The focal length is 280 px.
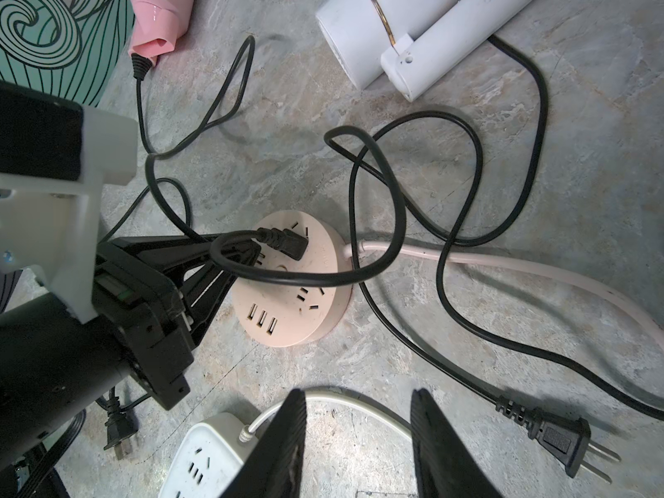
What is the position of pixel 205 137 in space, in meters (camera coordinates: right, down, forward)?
(-0.157, -0.130, 0.362)

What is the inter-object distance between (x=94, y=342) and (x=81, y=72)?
1.992ft

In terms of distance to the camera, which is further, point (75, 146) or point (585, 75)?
point (585, 75)

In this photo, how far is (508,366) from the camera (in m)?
0.18

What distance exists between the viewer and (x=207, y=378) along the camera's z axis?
29.4 centimetres

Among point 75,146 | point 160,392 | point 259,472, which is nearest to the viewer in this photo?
point 259,472

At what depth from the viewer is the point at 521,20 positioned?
8.41 inches

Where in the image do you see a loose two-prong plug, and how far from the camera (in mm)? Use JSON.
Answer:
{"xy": [559, 439], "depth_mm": 152}

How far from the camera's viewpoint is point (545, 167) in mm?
190

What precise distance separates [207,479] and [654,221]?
1.191ft

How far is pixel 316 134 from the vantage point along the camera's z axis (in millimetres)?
286

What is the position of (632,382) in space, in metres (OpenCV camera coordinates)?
(0.177, 0.073, 0.152)

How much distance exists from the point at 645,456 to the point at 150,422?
0.41 m

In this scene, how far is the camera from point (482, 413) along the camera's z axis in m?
0.18

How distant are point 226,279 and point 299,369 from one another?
3.92 inches

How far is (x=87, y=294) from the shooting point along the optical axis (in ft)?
0.45

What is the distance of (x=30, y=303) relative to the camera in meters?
0.14

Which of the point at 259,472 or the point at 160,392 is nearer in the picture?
the point at 259,472
